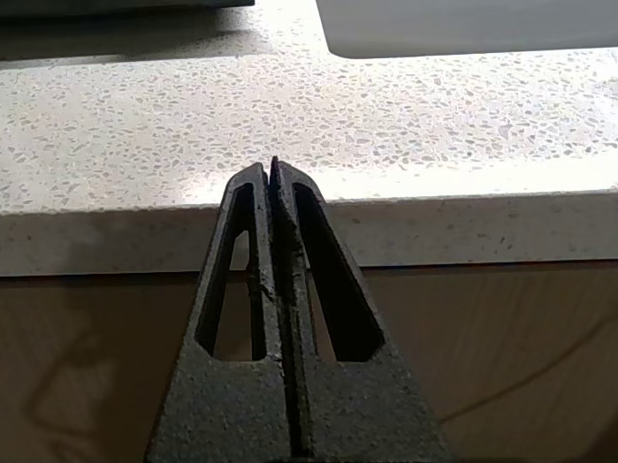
Seen from the camera, pixel column 469, row 243 lies at a depth of 10.4 inches.
Pixel column 444, row 196 sits 9.7 inches from the camera.
In camera coordinates, pixel column 540, row 163 has a depth of 10.4 inches.
The real-world distance between pixel column 470, row 390 and pixel column 55, row 254 is approximately 10.4 inches.
Relative to the camera, pixel column 470, row 390 sits at a depth of 14.9 inches.
The distance from the camera to pixel column 83, row 458 is 16.0 inches.
Pixel column 55, row 254 sits 9.8 inches from the camera.
The actual distance between pixel column 540, row 163 and pixel column 444, row 196 is close to 2.0 inches.
